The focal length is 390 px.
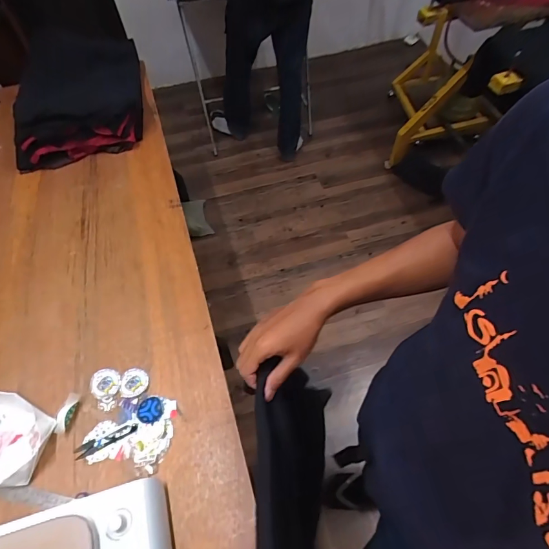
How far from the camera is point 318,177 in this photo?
2210mm

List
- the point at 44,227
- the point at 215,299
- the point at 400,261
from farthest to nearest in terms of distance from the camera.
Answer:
the point at 215,299 → the point at 44,227 → the point at 400,261

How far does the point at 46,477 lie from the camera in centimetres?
70.9

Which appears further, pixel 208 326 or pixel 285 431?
pixel 285 431

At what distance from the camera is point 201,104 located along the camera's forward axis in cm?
248.0

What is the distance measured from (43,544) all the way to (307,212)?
174.0 cm

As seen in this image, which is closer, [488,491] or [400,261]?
[488,491]

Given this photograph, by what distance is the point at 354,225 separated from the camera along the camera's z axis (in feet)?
6.696

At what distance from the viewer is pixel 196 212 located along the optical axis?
1.974m

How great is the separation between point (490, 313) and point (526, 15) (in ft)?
6.331

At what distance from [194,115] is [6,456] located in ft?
7.072

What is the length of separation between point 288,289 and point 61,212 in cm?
101.9

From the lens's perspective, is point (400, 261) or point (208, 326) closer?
point (400, 261)

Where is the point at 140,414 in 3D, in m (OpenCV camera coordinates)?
(-0.264, 0.276, 0.765)

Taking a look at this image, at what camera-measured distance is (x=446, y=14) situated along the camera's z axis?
65.58 inches

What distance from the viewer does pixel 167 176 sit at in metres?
1.130

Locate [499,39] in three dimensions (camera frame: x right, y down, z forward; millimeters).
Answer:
(936, -979, 1613)

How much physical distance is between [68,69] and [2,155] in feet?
1.116

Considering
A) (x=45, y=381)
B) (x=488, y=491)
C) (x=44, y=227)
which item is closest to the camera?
(x=488, y=491)

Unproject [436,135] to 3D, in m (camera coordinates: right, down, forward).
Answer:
(0.955, -0.821, 2.289)

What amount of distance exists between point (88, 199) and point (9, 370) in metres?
0.495

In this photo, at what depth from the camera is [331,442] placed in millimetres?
1442

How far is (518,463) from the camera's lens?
300mm
